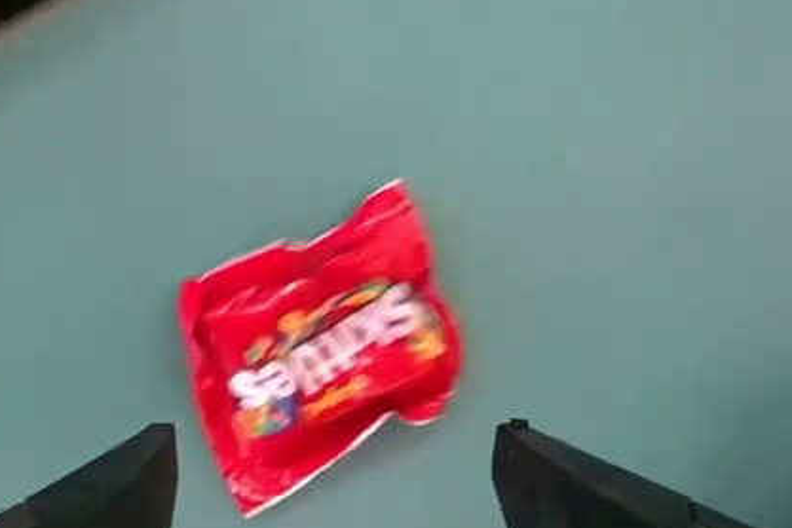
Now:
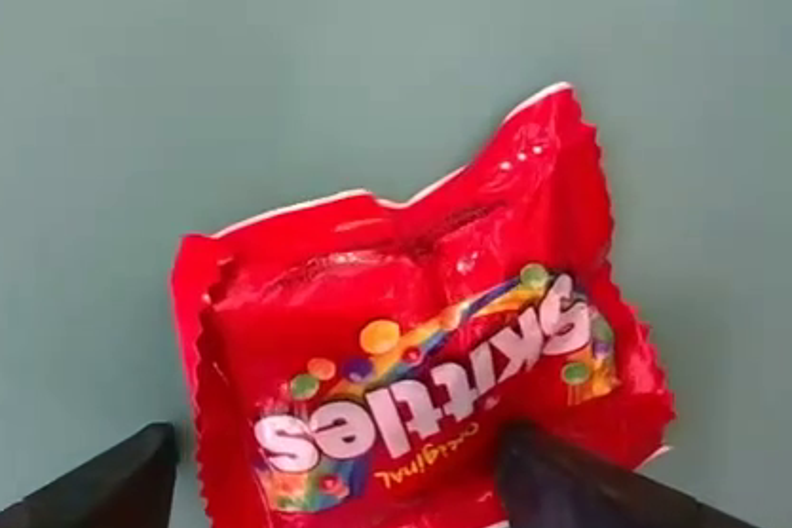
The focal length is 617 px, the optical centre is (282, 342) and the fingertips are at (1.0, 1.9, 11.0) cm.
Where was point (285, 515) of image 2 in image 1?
[254, 440]
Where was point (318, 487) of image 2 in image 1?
[270, 417]
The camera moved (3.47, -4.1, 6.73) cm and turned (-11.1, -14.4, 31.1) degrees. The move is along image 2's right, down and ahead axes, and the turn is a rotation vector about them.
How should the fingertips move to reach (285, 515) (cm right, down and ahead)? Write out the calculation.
Same point in image 1: (254, 440)
Lens distortion: small
Corrected for the turn = (254, 440) rotated by (11.1, 14.4, -31.1) degrees = (427, 284)
Parallax in y = 284 - 515 = -231 px
Pixels from centre = 284 - 342 = -58 px
Depth = (focal length × move down - pixels from centre × move ahead) / parallax = (617 × (-4.1) - (-58) × 6.73) / (-231) = (-2529.7 - (-390.34)) / (-231) = -2139.36 / (-231) = 9.3 cm
Right of the camera = (x - centre x) × depth / focal length = (285 - 282) × 9.3 / 617 = 0.0 cm
Down from the camera = (y - centre y) × depth / focal length = (515 - 342) × 9.3 / 617 = 2.6 cm
Offset = (right, down, depth) - fingertips = (0.0, 2.6, 9.3) - (1.0, 1.9, 11.0) = (-1.0, 0.7, -1.7) cm
Would closing now pinch that exact spot? yes
